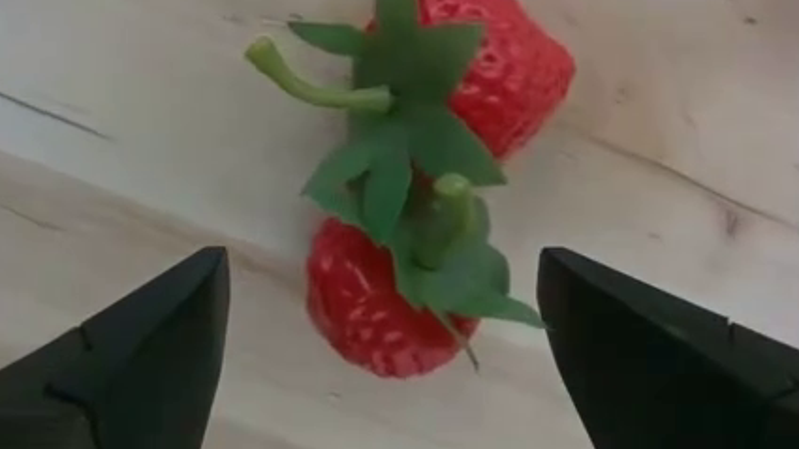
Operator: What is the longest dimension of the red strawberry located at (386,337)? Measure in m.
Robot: 0.028
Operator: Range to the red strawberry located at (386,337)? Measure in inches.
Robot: 3.9
